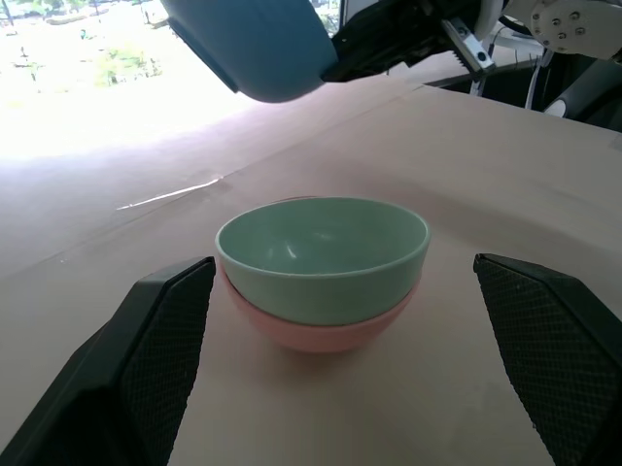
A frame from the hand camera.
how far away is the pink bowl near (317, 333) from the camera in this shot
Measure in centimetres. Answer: Roughly 19.7 centimetres.
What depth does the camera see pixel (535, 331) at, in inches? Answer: Depth: 3.0 inches.
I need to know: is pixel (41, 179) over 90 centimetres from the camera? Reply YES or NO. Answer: NO
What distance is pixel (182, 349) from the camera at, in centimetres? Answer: Looks like 7.8 centimetres.
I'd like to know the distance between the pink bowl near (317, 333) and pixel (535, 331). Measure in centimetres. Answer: Somewhere around 13.2 centimetres.
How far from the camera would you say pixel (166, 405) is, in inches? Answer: 2.8 inches from the camera.
